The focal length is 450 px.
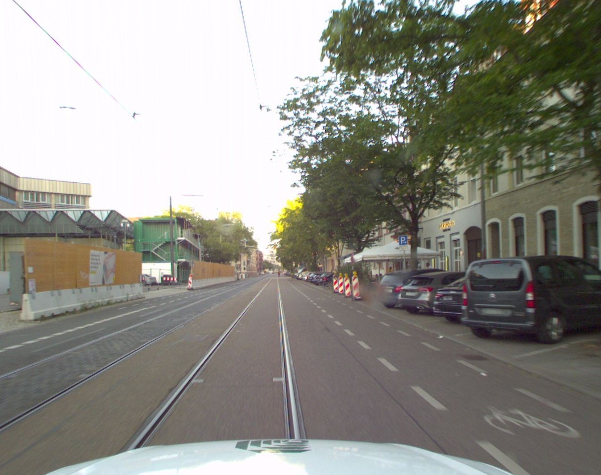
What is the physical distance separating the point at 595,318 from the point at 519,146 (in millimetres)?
3931

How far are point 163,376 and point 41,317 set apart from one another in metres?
12.5

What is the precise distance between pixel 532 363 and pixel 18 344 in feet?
35.8

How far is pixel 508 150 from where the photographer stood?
29.7 ft

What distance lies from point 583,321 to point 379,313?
7.81m

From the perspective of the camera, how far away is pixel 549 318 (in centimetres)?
917

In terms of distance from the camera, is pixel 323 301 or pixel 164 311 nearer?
pixel 164 311

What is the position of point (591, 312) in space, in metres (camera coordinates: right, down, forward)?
(5.99, 1.58, 9.72)

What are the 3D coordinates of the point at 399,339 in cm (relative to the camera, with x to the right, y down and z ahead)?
(226, 236, 1052)

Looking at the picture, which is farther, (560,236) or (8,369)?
(560,236)

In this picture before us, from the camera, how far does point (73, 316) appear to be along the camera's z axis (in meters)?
17.4

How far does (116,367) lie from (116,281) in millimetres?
18952

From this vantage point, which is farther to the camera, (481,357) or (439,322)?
(439,322)

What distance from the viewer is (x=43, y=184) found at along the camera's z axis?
6477 centimetres

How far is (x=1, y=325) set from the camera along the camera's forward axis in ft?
47.2

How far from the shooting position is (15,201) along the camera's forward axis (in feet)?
204

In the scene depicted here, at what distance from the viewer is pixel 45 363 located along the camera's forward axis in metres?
7.60

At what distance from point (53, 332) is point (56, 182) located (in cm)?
6229

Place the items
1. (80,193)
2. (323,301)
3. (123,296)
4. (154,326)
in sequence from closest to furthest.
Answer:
(154,326) < (323,301) < (123,296) < (80,193)

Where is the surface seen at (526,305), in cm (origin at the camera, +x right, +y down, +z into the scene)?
(437, 135, 908)

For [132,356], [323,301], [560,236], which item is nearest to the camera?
[132,356]

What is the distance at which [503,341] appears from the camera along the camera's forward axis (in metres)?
9.78

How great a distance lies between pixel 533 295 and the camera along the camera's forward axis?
9.00m
